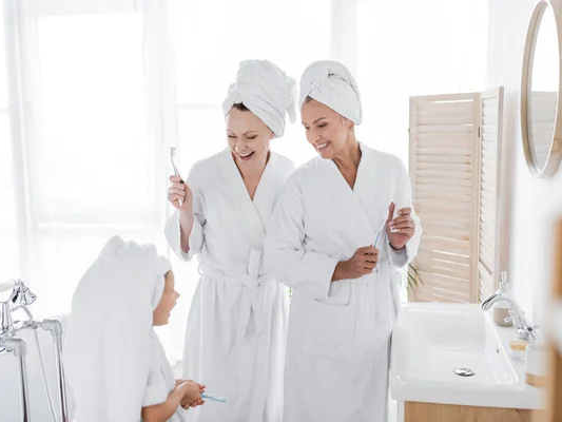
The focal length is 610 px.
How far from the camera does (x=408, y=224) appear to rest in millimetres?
1813

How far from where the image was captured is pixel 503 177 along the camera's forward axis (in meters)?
2.26

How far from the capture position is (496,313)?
6.33 feet

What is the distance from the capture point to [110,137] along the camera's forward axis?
3415 mm

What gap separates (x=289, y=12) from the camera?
10.3 feet

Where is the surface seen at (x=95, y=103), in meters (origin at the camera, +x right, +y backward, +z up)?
(-1.04, -3.40, 0.60)

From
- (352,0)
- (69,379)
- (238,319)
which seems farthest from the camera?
(352,0)

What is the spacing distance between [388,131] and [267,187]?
44.6 inches

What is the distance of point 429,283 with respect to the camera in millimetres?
2824

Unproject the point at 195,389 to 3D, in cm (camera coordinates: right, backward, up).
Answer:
(-23, -164, -48)

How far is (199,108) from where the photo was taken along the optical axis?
3296 millimetres

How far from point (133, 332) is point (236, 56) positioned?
2.08 metres

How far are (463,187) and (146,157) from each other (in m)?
1.71

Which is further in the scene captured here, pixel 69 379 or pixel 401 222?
pixel 401 222

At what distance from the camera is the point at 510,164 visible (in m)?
2.19

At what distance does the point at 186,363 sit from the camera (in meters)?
2.22

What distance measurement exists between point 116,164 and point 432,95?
178 centimetres

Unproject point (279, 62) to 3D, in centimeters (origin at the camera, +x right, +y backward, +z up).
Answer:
(-1, -317, 77)

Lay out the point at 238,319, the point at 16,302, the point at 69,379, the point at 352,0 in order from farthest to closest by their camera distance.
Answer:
the point at 352,0 → the point at 238,319 → the point at 16,302 → the point at 69,379

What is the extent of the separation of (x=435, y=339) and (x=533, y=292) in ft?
1.22

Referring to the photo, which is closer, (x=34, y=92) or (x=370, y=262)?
(x=370, y=262)

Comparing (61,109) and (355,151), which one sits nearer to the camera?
(355,151)

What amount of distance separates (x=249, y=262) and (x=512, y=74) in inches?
46.1
